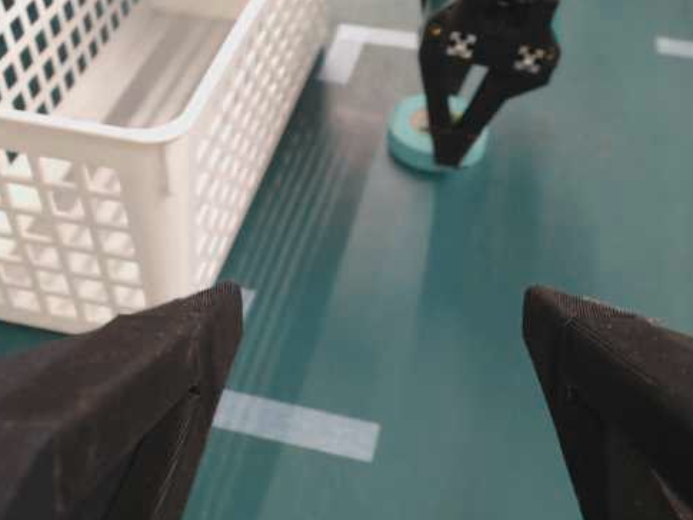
the spot at pixel x=446, y=347 z-depth = 384 millimeters
the spot at pixel x=563, y=475 / the spot at pixel x=180, y=195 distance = 176 millimeters
the spot at pixel x=172, y=177 distance from lens = 292 millimeters
measured distance the spot at pixel x=286, y=420 to the spot at pixel x=517, y=403 = 93 millimeters
depth at the spot at pixel x=517, y=403 = 365 millimeters
measured distance the spot at pixel x=446, y=347 to the spot at pixel x=172, y=177 = 149 millimeters
